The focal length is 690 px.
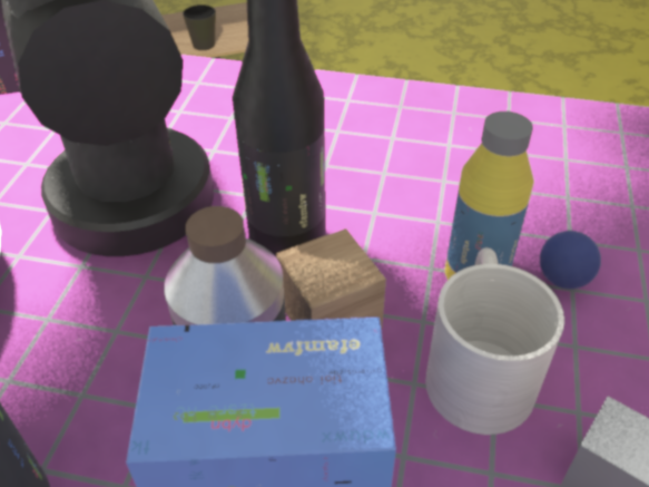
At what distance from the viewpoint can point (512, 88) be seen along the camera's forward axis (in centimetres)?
219.0

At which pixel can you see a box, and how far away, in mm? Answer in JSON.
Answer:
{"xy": [266, 445], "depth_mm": 252}

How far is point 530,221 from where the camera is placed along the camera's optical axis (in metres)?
0.559

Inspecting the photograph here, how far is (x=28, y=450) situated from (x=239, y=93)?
23.7cm

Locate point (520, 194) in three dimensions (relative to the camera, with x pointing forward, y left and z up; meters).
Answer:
(0.437, -0.125, 0.031)

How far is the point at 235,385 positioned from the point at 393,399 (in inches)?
7.72

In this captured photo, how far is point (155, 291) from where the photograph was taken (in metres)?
0.510

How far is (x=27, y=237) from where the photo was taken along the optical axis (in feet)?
1.807

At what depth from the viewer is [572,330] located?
48.1cm

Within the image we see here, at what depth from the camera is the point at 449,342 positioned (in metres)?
0.389

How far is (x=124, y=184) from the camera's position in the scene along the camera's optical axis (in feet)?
1.694

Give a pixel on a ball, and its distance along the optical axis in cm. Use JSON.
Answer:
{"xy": [570, 260], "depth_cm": 47.9}

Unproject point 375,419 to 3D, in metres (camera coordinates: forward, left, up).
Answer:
(0.259, -0.019, -0.066)

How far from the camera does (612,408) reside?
38.0 centimetres

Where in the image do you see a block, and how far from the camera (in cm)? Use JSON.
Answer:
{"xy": [331, 280], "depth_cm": 44.4}

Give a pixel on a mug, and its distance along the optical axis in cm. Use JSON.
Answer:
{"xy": [493, 325], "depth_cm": 45.5}
